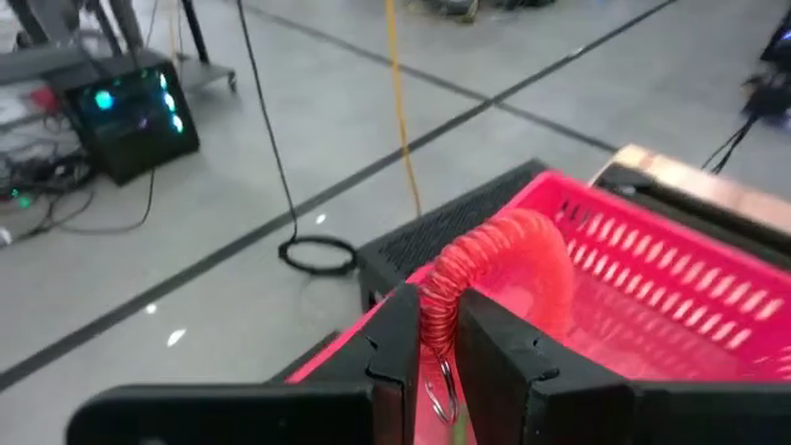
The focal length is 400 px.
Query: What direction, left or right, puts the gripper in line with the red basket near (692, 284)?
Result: Right, I think.
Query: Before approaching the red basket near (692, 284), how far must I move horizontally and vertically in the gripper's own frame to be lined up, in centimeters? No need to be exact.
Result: It's 15 cm to the right and 5 cm down in the gripper's frame.
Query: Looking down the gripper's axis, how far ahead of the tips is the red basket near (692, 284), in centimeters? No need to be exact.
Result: Something like 10 cm.
